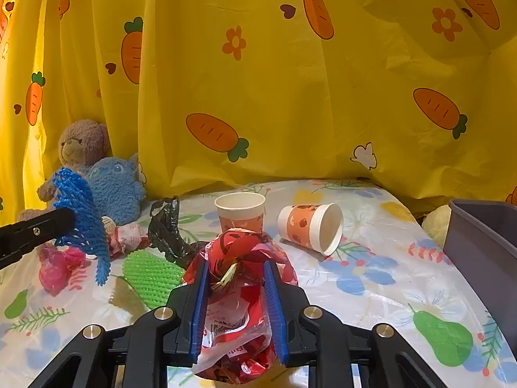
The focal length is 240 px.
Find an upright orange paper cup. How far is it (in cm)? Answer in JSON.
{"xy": [241, 210], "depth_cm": 30.4}
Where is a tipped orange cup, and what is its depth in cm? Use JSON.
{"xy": [310, 227], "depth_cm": 30.0}
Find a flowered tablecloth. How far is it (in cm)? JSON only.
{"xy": [374, 274], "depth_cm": 25.8}
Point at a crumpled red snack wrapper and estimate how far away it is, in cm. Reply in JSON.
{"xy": [241, 305], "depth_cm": 11.6}
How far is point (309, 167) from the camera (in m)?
0.503
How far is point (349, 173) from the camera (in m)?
0.475
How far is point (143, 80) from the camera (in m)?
0.425
